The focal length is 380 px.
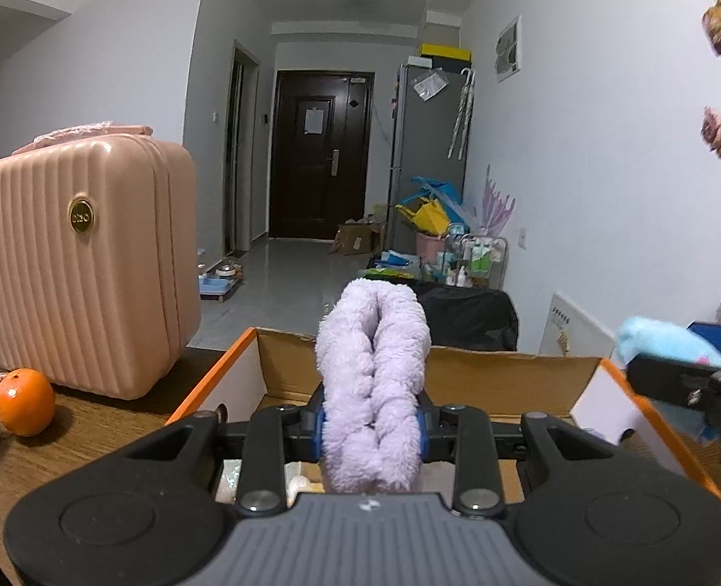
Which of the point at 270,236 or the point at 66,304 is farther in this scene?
the point at 270,236

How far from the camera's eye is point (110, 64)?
6.375ft

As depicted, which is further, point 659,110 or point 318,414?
point 659,110

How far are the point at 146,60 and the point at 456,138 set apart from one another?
2391mm

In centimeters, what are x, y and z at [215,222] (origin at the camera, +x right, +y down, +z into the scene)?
(-125.0, -60.8, 303.2)

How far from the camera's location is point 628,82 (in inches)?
30.10

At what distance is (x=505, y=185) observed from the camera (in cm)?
185.5

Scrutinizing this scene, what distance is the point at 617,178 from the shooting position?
35.20 inches

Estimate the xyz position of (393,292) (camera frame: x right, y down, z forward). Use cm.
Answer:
(1.4, 0.0, 16.3)

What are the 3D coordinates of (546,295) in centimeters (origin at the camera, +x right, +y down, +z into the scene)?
(73.6, 0.7, 136.5)

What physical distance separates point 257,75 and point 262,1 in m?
0.854

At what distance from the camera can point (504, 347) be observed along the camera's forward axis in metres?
1.001

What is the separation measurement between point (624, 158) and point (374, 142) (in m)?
3.774

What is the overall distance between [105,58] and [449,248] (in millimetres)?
2874

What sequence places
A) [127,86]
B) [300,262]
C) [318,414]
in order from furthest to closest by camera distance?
[300,262]
[127,86]
[318,414]

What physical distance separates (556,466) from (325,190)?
15.211 ft

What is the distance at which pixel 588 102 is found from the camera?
101.0 centimetres

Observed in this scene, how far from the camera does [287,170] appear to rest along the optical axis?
14.455 ft

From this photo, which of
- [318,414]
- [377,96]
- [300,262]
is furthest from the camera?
[377,96]

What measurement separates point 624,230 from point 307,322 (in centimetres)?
190.9

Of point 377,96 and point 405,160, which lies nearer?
point 405,160

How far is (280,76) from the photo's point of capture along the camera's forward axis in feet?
13.121

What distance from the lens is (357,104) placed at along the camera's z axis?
13.569 ft
